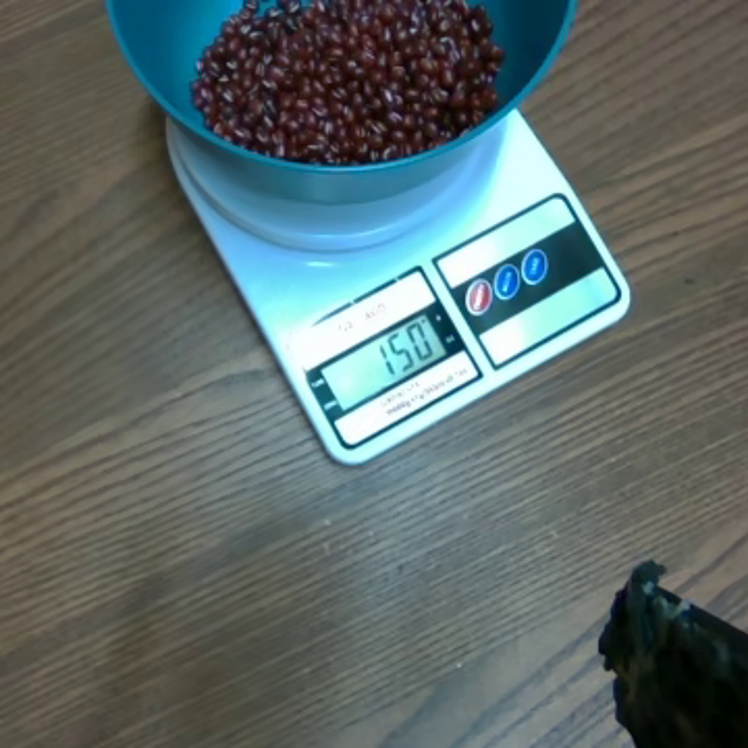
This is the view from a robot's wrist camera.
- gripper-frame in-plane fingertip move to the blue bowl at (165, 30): 5 cm to the left, 8 cm up
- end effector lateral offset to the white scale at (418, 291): 5 cm to the right
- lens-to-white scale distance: 29 cm
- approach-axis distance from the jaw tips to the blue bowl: 23 cm
